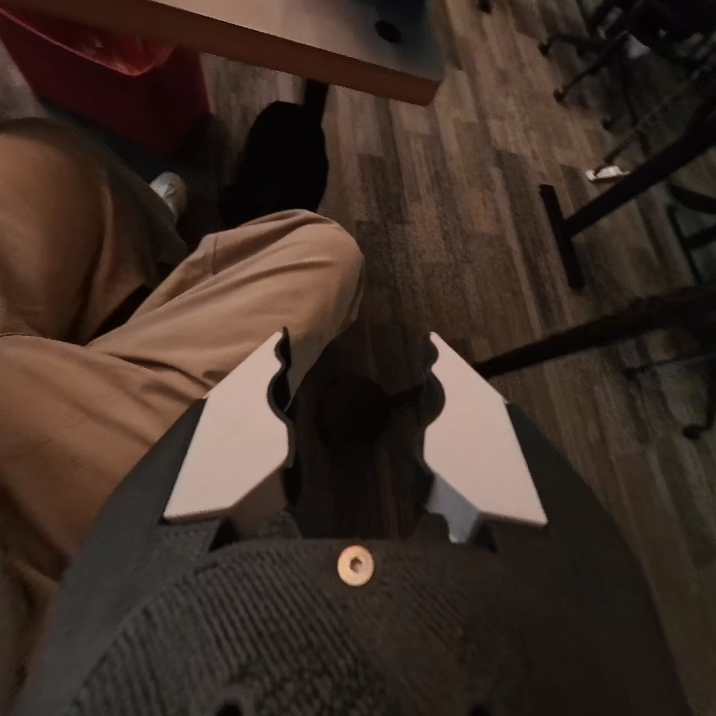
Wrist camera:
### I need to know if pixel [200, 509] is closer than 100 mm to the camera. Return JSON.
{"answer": true}

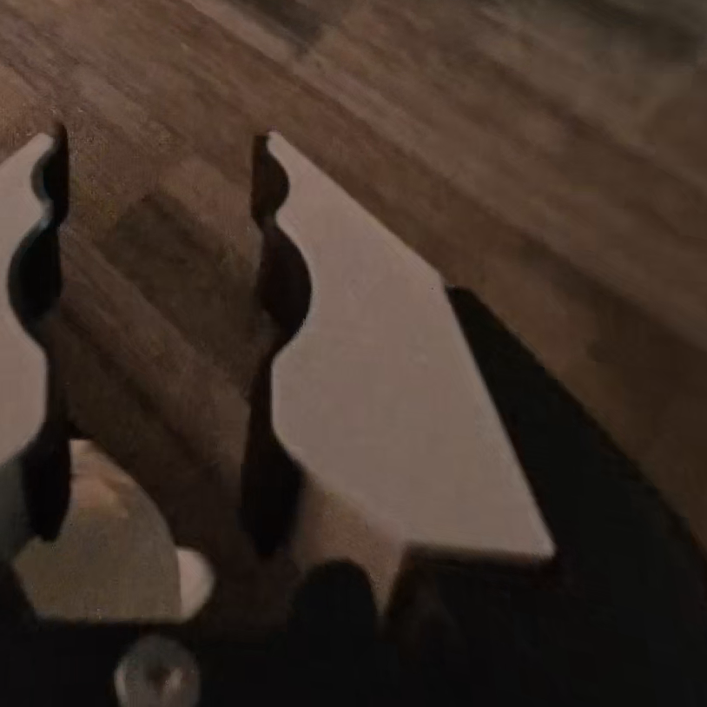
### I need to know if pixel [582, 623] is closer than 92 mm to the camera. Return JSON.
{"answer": true}

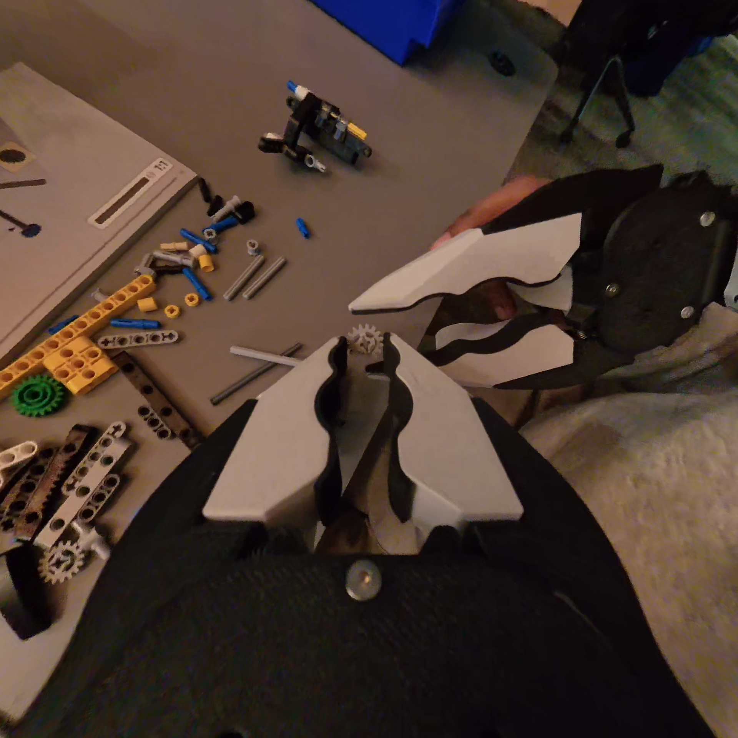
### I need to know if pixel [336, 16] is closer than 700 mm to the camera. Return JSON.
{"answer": true}

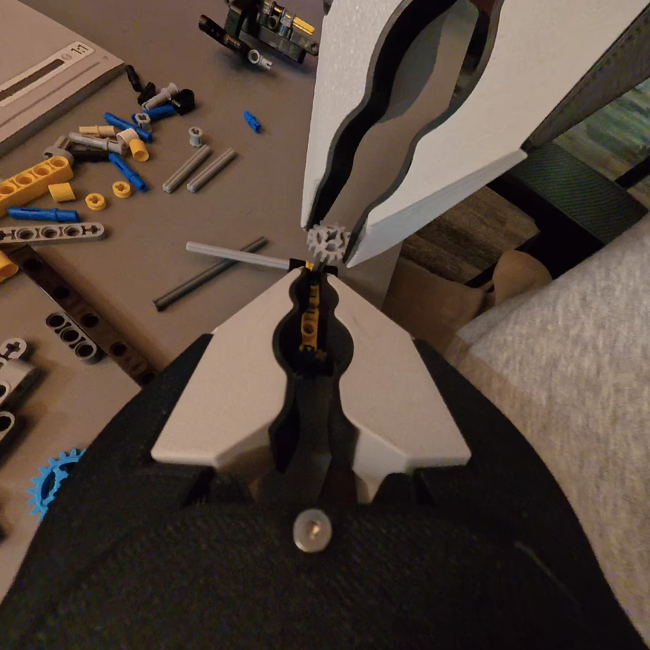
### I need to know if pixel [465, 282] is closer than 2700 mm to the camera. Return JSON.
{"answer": true}

